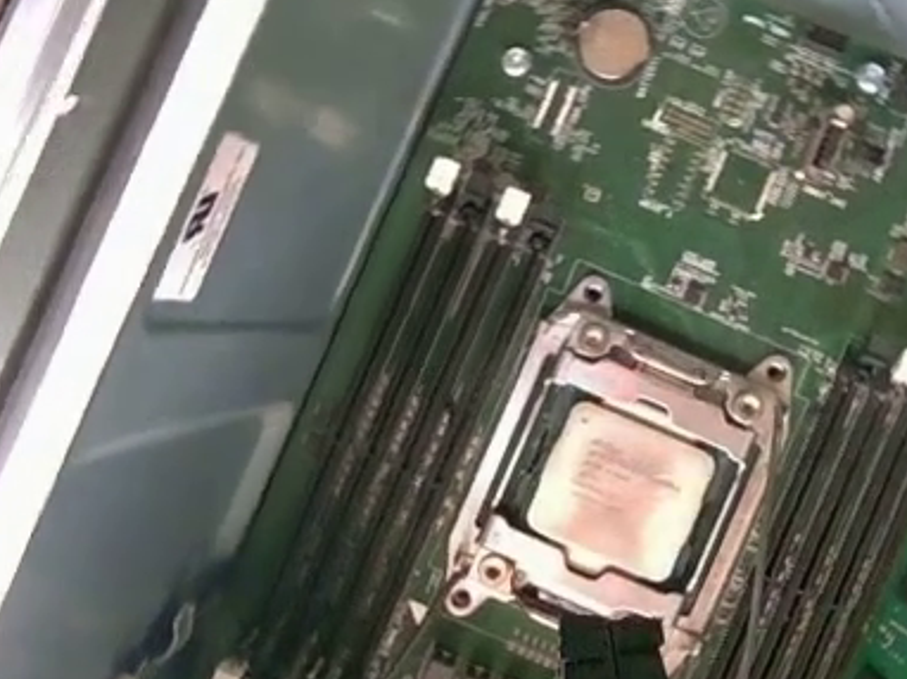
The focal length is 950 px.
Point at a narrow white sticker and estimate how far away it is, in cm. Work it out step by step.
Position in the image: (222, 198)
Edge pixels: (172, 299), (242, 139)
Apparent span = sqrt((242 - 172)^2 + (299 - 139)^2) = 175 px
Actual span ≈ 3.0 cm
Depth = focal length * actual span / apparent span = 950 * 3.0 / 175 = 16.3 cm
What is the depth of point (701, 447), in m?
0.258
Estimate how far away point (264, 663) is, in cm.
25.7
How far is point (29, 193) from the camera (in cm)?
11.9
